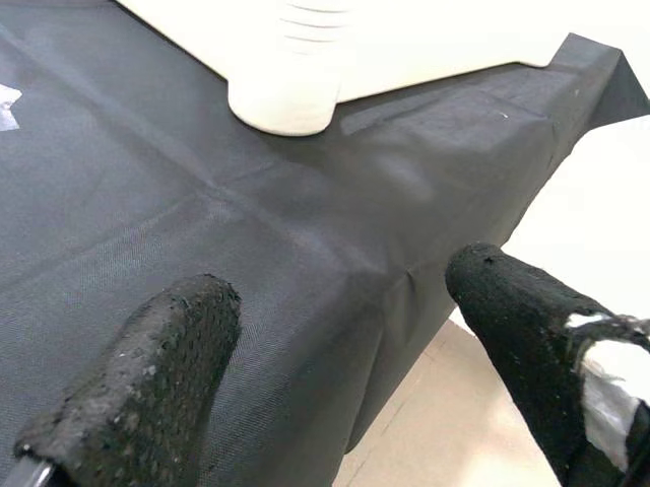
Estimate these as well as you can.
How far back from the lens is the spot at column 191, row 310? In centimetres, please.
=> 7.9 centimetres from the camera.
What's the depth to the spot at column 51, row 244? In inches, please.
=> It's roughly 5.1 inches from the lens.
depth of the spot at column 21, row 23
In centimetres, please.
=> Roughly 23.3 centimetres.
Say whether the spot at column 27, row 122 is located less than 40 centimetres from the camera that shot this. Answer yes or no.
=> Yes
